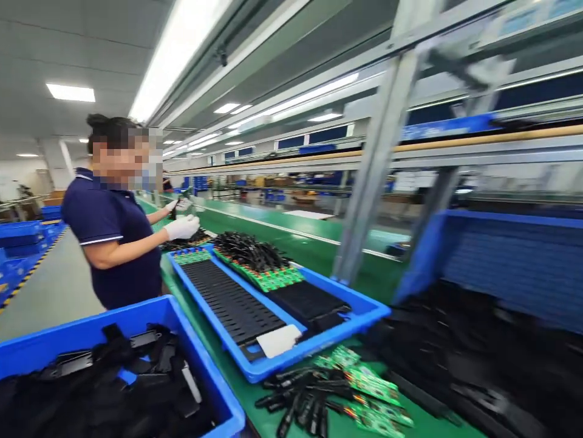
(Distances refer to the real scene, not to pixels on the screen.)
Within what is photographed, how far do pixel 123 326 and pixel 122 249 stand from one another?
0.282 metres

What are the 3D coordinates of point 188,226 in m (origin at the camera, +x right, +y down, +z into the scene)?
(-0.284, 0.029, 0.519)

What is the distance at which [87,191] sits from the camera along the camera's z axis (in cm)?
33.1

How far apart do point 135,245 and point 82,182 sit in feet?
0.894

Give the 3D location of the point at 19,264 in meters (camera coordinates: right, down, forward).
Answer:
(-2.732, 0.674, 1.029)

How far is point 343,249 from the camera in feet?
2.010

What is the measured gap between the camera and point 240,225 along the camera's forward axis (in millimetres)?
1477

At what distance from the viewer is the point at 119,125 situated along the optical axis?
0.403 meters

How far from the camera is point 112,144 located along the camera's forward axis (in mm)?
392

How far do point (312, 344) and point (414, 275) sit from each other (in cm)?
33.8

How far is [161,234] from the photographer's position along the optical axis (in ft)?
1.513

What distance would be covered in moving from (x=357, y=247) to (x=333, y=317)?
0.731 feet

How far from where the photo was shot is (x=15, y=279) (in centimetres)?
89.9

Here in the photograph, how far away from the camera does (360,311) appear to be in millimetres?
587

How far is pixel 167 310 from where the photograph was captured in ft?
1.535

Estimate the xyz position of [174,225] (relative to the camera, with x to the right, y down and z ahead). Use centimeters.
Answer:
(-31.6, 2.8, 48.9)
